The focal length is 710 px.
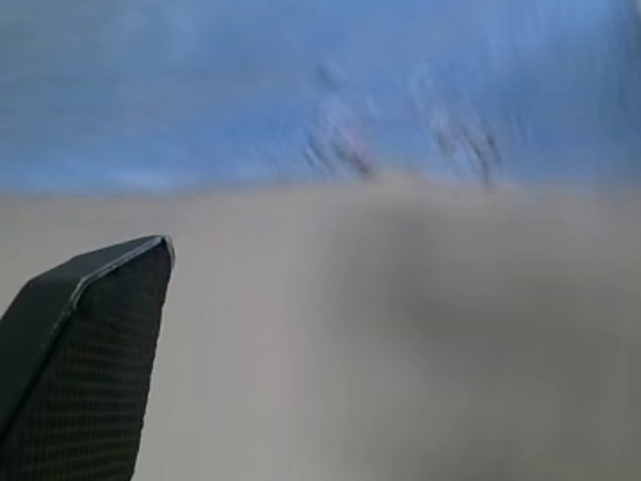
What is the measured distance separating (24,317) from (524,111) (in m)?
0.12

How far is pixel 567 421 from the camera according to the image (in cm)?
11.3

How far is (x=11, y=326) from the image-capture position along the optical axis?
7.1 cm

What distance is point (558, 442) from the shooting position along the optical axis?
0.11 meters

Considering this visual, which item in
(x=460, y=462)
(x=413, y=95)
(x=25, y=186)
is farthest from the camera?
(x=25, y=186)

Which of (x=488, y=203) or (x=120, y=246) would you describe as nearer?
(x=120, y=246)

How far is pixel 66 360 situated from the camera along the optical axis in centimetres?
6.9

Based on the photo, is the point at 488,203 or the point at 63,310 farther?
the point at 488,203

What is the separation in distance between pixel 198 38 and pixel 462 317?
14.0cm

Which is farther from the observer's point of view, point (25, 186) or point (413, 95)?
point (25, 186)

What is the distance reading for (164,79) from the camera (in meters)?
0.23

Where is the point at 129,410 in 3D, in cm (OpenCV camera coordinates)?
(-2.3, 2.0, 8.5)

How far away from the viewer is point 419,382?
134 mm

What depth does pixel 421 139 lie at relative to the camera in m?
0.16

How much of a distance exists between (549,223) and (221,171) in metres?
0.09

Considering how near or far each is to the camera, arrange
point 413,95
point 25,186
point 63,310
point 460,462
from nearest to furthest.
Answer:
point 63,310 < point 460,462 < point 413,95 < point 25,186

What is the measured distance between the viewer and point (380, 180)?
0.17 m

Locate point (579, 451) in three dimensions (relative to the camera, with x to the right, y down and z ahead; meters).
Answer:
(0.040, 0.033, 0.109)

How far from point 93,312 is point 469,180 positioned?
0.318 ft

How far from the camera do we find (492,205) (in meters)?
0.15

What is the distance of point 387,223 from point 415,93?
3.5cm

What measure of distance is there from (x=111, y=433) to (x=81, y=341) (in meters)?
0.01

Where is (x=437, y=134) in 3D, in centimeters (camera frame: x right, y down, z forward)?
(2.7, -2.5, 16.2)
